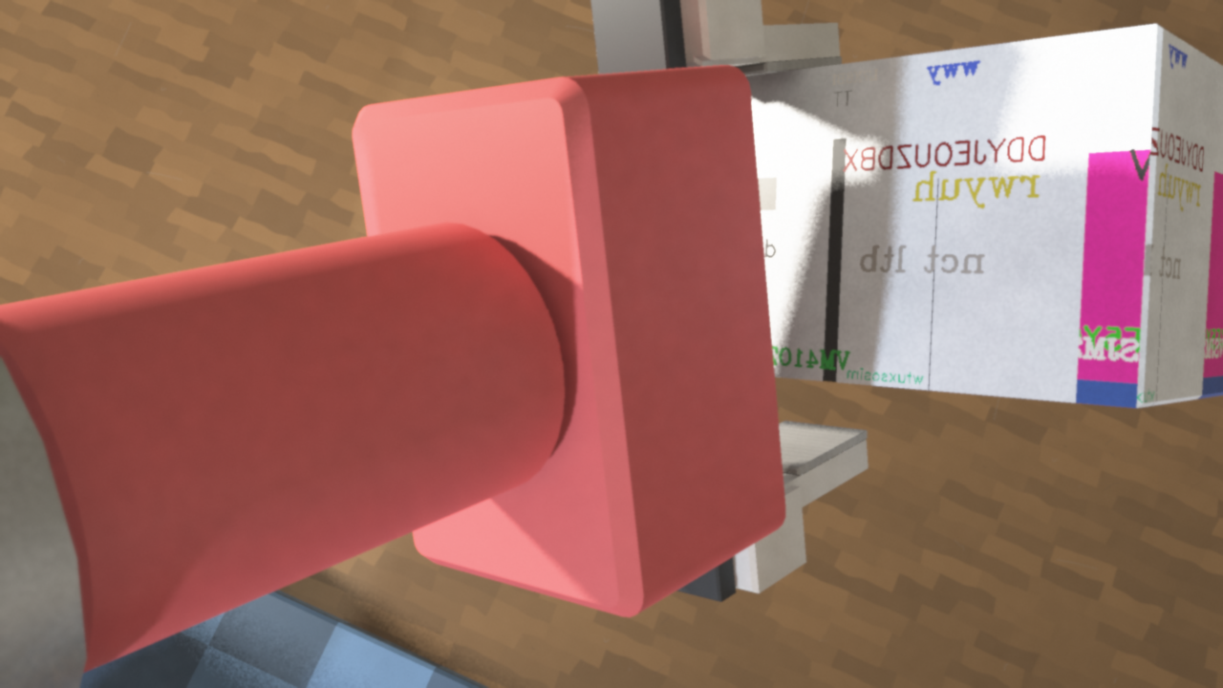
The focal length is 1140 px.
Prompt: distance camera the box seen at (x=999, y=220)
(in millimeters)
Response: Maybe 210 millimetres.

Prompt: Need depth of point (x=684, y=258) from the camera. (in millimeters)
Response: The depth is 185 millimetres.

Prompt: Tell me if point (x=705, y=429) is farther away than point (x=5, y=410).
Response: yes

